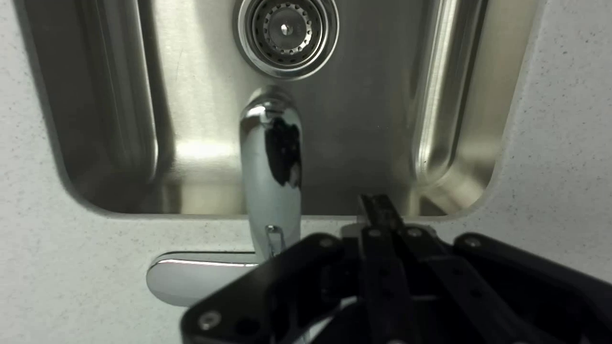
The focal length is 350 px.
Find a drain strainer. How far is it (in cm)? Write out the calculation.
Location: (288, 27)
Edges: (238, 39), (336, 39)
Size in the image = 336 - 238 = 98 px
Physical size: about 11.5 cm
Distance from the camera = focal length * physical size / size in the image = 350 * 11.5 / 98 = 41.1 cm
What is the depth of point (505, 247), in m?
0.118
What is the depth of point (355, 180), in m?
0.462
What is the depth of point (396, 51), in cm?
41.7
